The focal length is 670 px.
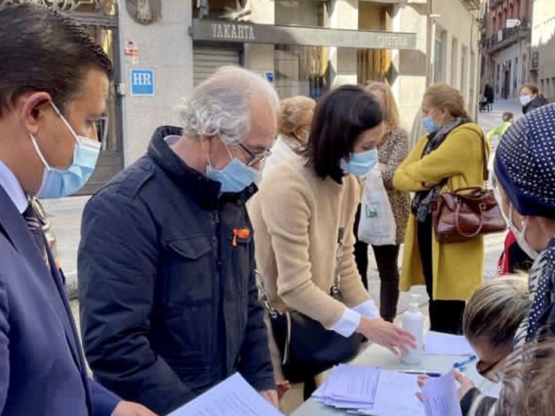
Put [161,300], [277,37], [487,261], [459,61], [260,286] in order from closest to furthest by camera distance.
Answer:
[161,300] → [260,286] → [487,261] → [277,37] → [459,61]

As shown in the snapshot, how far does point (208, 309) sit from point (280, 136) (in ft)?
6.77

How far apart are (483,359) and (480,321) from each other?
135 millimetres

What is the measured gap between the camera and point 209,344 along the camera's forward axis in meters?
1.86

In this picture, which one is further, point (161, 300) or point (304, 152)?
point (304, 152)

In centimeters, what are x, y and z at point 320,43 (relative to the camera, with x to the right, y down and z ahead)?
(76, -293, 1199)

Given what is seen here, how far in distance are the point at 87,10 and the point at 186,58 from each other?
1658mm

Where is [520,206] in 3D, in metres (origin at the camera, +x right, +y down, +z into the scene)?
(0.52, 0.00, 1.47)

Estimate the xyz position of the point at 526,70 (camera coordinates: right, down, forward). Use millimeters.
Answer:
(17979, -9926, 49270)

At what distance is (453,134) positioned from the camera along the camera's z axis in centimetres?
379

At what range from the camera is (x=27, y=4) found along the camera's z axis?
45.7 inches

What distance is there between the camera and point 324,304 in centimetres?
240

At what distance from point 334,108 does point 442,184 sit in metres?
1.52

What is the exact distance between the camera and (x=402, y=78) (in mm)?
13653

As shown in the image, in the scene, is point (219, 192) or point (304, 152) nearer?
point (219, 192)

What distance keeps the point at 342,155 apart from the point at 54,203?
23.6ft

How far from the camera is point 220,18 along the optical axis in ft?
35.9

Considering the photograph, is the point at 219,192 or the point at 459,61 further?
the point at 459,61

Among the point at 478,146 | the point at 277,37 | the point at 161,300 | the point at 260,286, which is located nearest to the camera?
the point at 161,300

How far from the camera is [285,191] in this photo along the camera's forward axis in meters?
2.41

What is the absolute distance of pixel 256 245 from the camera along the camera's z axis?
8.30ft

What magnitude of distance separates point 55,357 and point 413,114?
13.4 meters

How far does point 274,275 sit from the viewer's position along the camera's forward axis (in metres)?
2.53
